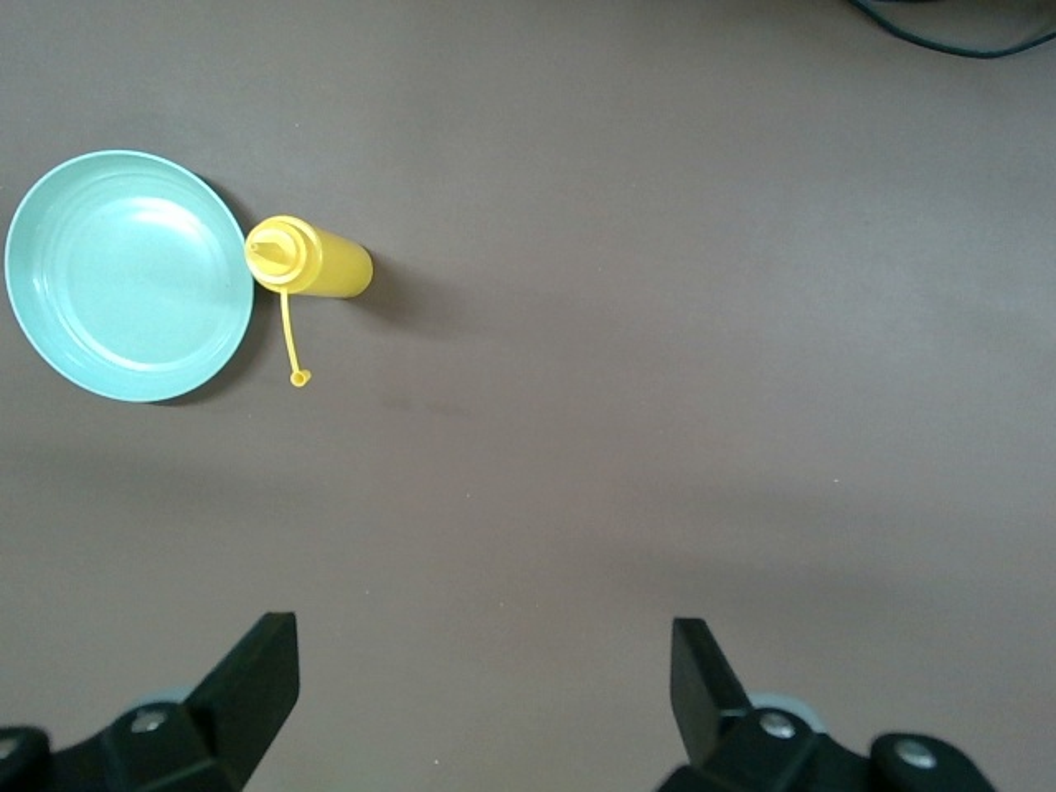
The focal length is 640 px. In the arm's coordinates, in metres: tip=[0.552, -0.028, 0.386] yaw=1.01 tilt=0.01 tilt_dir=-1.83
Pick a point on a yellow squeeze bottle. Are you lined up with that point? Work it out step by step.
Yellow squeeze bottle: at (294, 256)
Going straight down, the gripper lands at: (518, 416)
Offset right in the picture ≈ -0.131 m
Offset up in the picture ≈ 0.120 m
Picture right, in the arm's axes = (cos(yaw), sin(yaw)) = (cos(1.01), sin(1.01)) = (0.532, 0.847)
Picture up, in the arm's axes = (-sin(yaw), cos(yaw)) = (-0.847, 0.532)
Move = offset right × picture right + offset up × picture up = -0.131 × (0.532, 0.847) + 0.120 × (-0.847, 0.532) = (-0.171, -0.047) m
Goal = tip + move = (0.552, -0.028) + (-0.171, -0.047) = (0.381, -0.075) m
Distance to move = √((-0.171)² + (-0.047)²) = 0.177 m
Lined up (within 0.02 m)? 0.177 ≥ 0.02, so no
